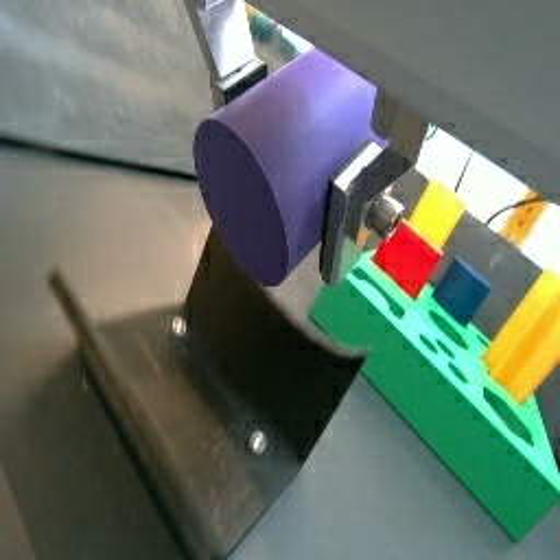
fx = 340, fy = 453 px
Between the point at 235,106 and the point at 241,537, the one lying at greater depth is the point at 241,537.
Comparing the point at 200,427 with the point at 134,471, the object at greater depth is the point at 200,427.
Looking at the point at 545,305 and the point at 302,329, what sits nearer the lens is the point at 302,329.
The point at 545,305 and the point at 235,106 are 0.36 m apart.
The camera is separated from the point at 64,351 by 0.18 m.
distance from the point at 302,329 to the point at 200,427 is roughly 0.07 m
